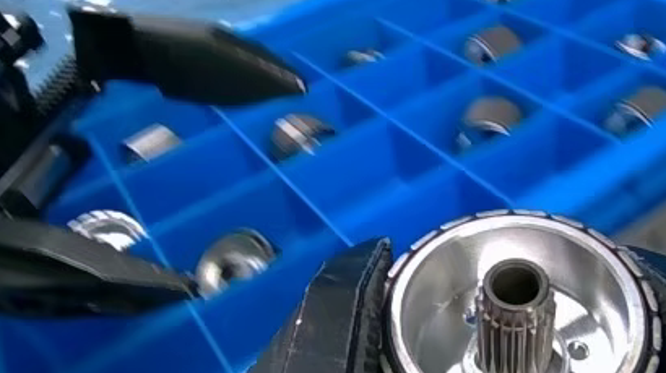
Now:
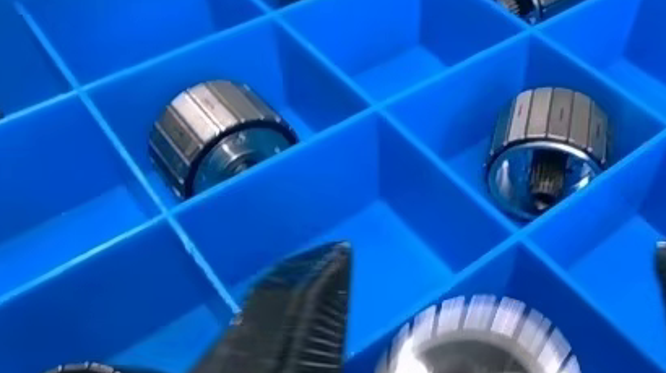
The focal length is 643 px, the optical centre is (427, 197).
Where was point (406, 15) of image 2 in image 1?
[416, 75]
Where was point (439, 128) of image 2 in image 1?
[428, 130]
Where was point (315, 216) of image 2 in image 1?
[356, 181]
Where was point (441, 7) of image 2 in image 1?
[434, 67]
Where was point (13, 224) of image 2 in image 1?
[193, 197]
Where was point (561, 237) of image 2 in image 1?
[488, 172]
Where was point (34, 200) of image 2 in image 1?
[205, 183]
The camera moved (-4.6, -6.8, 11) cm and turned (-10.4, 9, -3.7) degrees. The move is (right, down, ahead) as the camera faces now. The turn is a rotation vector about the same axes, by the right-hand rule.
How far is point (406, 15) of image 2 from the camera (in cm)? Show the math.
Match in image 1: (416, 75)
Lens distortion: small
Without the rotation = (416, 75) rotated by (10.4, -9, 3.7) degrees = (323, -59)
Parallax in x = 323 - 406 = -83 px
Pixels from centre = 323 - 427 = -104 px
Depth = (focal length × move right - pixels from centre × move ahead) / parallax = (643 × (-4.6) - (-104) × 11) / (-83) = (-2957.8 - (-1144)) / (-83) = -1813.8 / (-83) = 21.9 cm
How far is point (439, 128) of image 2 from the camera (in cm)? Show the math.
Match in image 1: (428, 130)
Lens distortion: small
Without the rotation = (428, 130) rotated by (10.4, -9, 3.7) degrees = (333, 4)
Parallax in y = 4 - 128 = -124 px
Pixels from centre = 4 - 197 = -193 px
Depth = (focal length × move down - pixels from centre × move ahead) / parallax = (643 × (-6.8) - (-193) × 11) / (-124) = (-4372.4 - (-2123)) / (-124) = -2249.4 / (-124) = 18.1 cm
